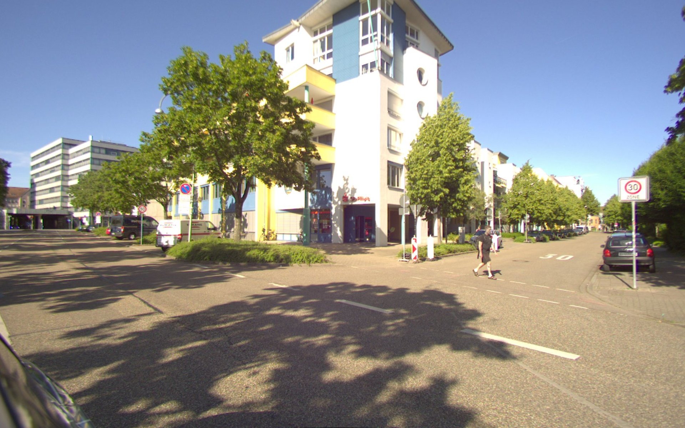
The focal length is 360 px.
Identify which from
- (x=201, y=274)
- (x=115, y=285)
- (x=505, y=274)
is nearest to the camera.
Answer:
(x=115, y=285)

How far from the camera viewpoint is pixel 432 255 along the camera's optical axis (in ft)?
59.4

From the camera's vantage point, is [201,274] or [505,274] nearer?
[201,274]

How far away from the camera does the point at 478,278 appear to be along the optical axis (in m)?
11.6

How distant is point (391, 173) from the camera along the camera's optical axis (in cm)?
2752

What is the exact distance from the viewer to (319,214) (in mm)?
29439

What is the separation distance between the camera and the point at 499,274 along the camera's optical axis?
12814 millimetres

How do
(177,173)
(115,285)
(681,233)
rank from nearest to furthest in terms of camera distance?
(115,285), (681,233), (177,173)

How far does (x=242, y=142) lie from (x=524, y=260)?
15174mm

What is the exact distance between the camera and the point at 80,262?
617 inches

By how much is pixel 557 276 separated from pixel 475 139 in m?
10.8

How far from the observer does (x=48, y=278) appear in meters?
10.7

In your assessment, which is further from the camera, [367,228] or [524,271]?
[367,228]

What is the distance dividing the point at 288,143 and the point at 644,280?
49.7ft

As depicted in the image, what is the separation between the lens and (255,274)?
39.6 feet

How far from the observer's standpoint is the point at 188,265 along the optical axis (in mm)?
14650

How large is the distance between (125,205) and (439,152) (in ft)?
150

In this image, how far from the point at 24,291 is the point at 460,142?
66.1ft

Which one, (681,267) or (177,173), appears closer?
(681,267)

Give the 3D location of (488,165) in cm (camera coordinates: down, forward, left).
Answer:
(-680, 5244, -2225)

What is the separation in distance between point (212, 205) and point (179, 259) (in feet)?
83.6

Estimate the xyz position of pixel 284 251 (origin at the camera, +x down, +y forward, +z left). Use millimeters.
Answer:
(1620, 15101, 2213)

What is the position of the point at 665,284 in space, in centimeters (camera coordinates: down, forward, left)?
(200, 1026, -947)
